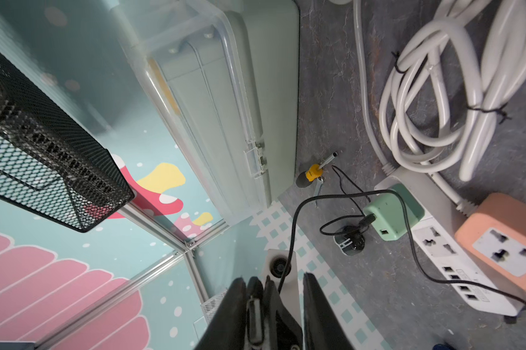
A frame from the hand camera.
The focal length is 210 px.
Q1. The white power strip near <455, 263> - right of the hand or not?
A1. yes

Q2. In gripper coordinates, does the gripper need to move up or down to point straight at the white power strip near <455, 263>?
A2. down

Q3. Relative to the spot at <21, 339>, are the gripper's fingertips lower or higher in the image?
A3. higher

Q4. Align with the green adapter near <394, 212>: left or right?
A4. right

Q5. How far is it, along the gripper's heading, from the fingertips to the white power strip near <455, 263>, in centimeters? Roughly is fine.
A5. 10

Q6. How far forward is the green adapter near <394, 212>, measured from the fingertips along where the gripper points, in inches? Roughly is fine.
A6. 5

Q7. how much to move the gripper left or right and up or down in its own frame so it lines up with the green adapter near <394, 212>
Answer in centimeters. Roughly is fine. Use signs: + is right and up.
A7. 13, -4

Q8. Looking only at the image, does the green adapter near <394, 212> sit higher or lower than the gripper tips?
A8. higher

